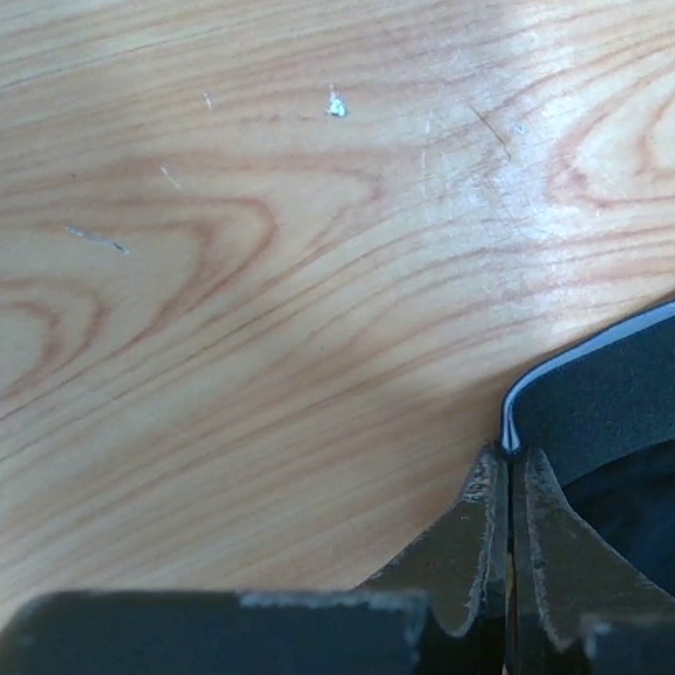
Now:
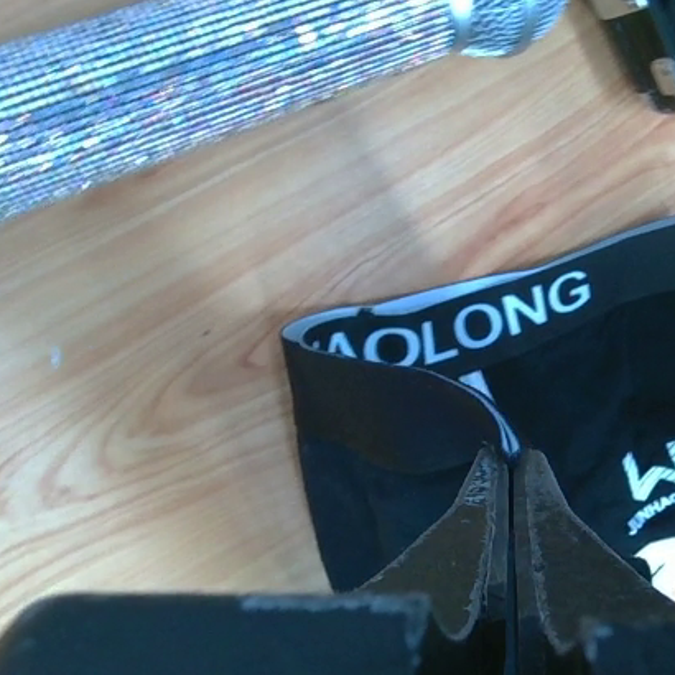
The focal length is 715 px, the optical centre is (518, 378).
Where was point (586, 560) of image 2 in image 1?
on the gripper
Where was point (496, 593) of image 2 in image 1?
on the gripper
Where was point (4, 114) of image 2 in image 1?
out of view
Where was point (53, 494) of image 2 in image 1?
[561, 178]
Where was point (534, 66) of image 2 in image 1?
out of view
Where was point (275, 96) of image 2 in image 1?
out of view
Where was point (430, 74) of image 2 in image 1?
out of view
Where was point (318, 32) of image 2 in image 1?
out of view
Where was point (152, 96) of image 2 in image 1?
out of view
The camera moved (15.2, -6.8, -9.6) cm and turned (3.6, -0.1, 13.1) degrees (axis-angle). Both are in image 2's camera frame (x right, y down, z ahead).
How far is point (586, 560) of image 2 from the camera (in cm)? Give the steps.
Match in image 1: it moves with the camera, so can't triangulate
Estimated depth ≈ 8.9 cm
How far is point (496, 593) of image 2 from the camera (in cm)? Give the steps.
Match in image 1: it moves with the camera, so can't triangulate
Estimated depth ≈ 7.9 cm
